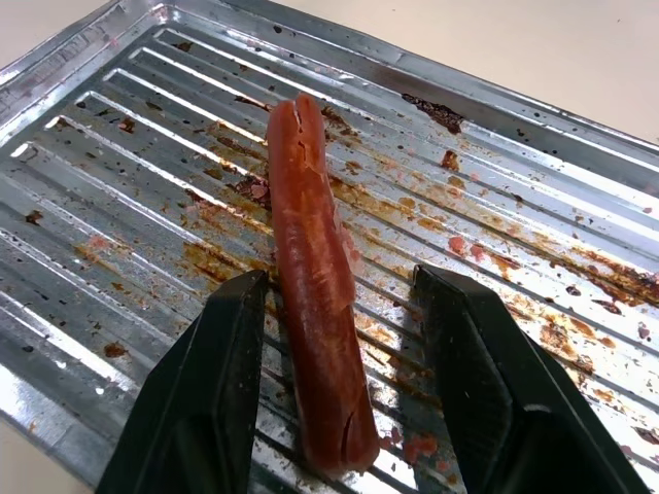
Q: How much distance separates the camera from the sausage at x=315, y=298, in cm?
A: Looks like 8.8 centimeters.
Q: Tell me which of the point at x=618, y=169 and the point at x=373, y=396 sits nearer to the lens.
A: The nearer one is the point at x=373, y=396.
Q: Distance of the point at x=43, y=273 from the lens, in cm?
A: 10.5 centimeters, roughly.
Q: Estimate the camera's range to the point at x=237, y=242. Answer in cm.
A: 11.2 centimeters from the camera.
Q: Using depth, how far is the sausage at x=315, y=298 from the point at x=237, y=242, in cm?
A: Around 3.5 centimeters, point to point.
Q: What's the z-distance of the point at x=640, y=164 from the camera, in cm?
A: Estimated at 12.1 centimeters.
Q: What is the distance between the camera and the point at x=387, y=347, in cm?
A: It's 9.9 centimeters away.
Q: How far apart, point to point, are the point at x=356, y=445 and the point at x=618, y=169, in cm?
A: About 11.2 centimeters, straight-line.
